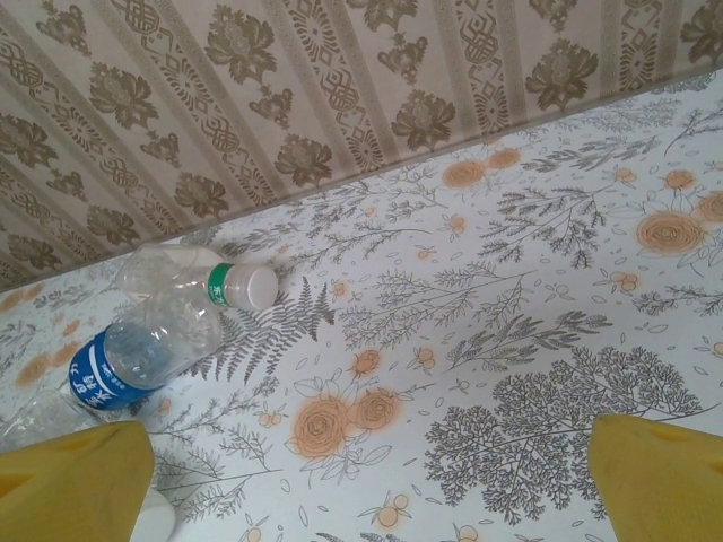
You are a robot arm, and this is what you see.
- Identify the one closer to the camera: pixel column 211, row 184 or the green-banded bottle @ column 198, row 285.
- The green-banded bottle @ column 198, row 285.
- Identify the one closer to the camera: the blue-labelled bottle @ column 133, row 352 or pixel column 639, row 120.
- The blue-labelled bottle @ column 133, row 352.
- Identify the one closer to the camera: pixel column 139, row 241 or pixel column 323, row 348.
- Pixel column 323, row 348.
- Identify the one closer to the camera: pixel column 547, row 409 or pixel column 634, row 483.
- Pixel column 634, row 483.
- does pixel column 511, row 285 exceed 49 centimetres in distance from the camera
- No.
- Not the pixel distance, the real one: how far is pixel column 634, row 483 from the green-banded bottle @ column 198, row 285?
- 36.1 centimetres.
